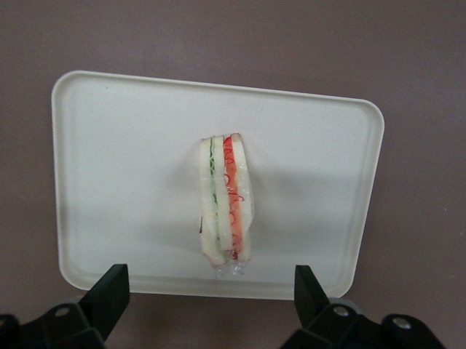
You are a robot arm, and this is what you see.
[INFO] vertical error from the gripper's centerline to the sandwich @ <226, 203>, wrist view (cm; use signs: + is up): +0.8
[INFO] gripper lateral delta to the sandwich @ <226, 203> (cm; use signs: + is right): +0.4
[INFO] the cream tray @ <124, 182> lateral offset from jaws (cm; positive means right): -12.0
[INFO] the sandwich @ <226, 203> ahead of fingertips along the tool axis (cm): 11.7
